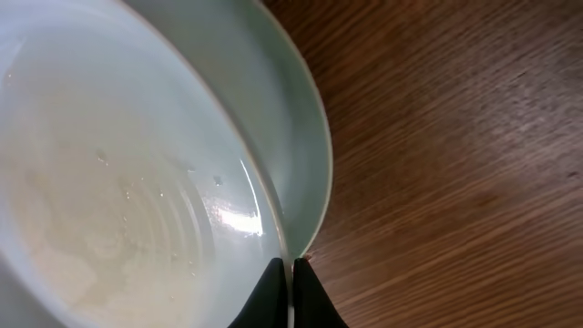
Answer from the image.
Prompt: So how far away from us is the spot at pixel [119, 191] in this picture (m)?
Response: Roughly 0.121 m.

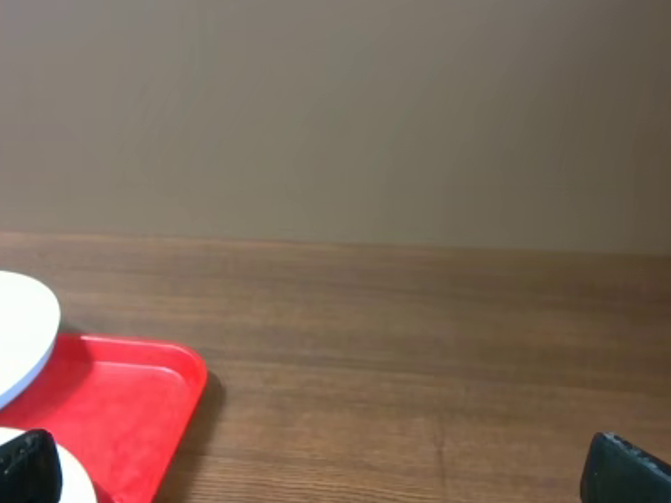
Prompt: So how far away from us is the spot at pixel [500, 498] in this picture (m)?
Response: Roughly 0.310 m.

